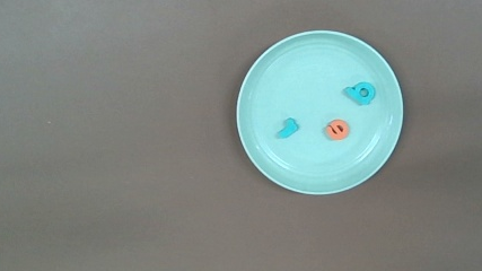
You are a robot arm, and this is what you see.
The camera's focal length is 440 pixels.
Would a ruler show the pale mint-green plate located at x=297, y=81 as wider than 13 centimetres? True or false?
True
